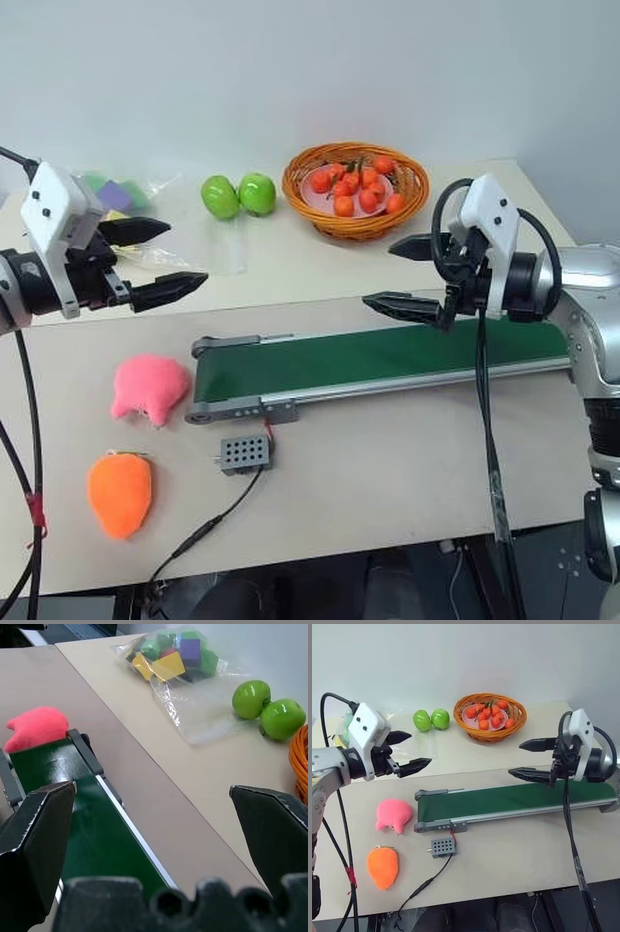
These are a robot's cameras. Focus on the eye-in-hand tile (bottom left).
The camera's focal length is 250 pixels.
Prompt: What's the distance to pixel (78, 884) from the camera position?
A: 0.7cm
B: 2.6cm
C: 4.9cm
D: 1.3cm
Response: C

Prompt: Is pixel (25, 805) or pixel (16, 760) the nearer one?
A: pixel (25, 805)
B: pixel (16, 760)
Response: A

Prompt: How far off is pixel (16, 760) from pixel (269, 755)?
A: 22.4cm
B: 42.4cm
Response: B

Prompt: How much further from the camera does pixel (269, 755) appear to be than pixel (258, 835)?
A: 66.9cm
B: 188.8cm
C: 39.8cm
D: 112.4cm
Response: C

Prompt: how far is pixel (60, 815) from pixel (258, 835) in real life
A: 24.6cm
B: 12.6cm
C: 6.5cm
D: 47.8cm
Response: C

